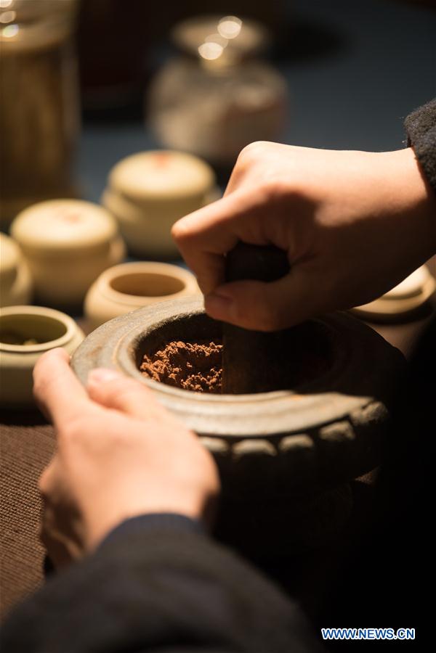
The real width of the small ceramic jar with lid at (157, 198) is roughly 75 mm.
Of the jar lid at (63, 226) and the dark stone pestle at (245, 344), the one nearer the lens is the dark stone pestle.
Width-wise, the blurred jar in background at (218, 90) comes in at 107 mm.
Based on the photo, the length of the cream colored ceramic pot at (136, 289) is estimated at 66 mm.
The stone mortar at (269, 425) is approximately 136 mm in width.
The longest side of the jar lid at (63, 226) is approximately 68 mm.
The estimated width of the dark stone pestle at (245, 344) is 29 mm.
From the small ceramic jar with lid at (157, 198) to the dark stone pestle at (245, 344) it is 321 mm.
